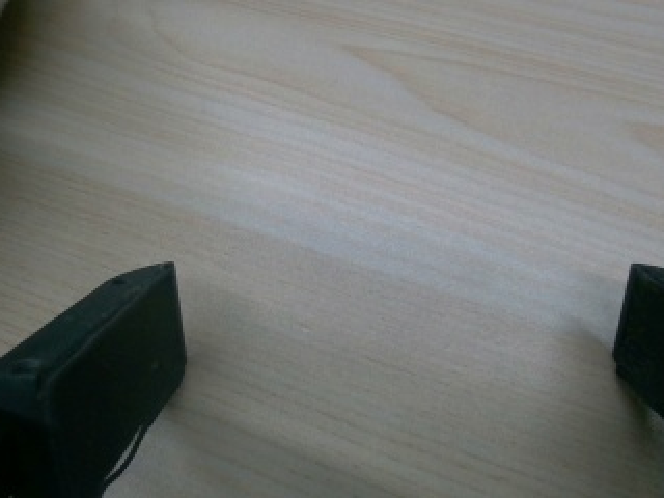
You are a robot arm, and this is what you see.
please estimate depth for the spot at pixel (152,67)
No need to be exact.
145 mm
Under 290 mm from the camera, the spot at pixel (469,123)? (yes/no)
yes
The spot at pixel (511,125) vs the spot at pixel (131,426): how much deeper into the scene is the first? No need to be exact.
56 mm
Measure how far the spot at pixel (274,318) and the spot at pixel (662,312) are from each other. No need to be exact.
76 mm
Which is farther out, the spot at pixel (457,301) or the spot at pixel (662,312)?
the spot at pixel (457,301)
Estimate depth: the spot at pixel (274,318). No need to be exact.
105 mm
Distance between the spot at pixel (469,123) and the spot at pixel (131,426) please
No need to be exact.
111 mm
